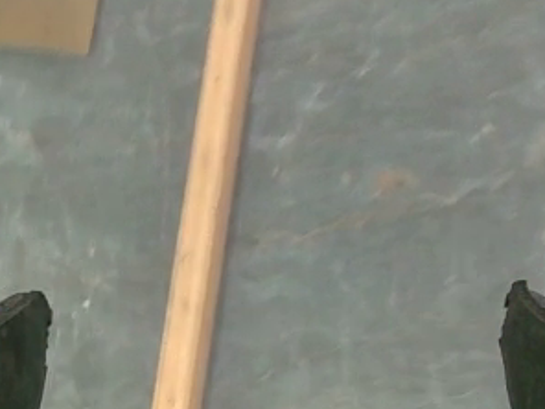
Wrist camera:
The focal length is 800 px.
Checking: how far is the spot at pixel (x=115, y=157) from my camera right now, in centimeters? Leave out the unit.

37.5

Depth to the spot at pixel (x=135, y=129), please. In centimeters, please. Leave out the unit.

37.7

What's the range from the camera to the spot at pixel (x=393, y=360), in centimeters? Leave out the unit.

36.7

